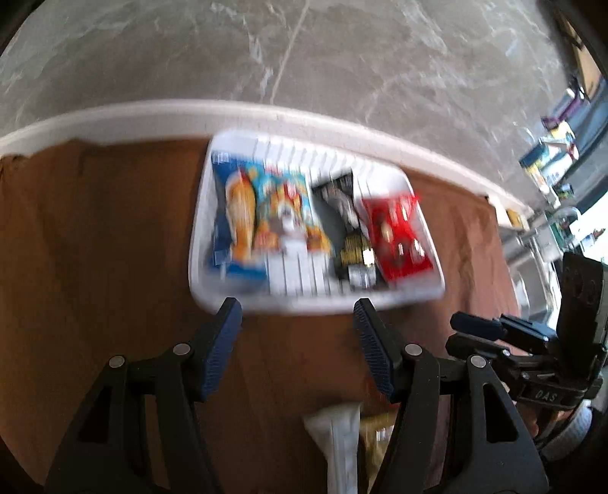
In camera coordinates, the white tray at column 279, row 303 has a depth of seventeen centimetres.
Comparing how far point column 316, row 443 and point column 459, row 129 are from the camera, the farther is point column 459, row 129.
Of point column 282, row 91 and point column 430, row 170, the camera is closer to point column 282, row 91.
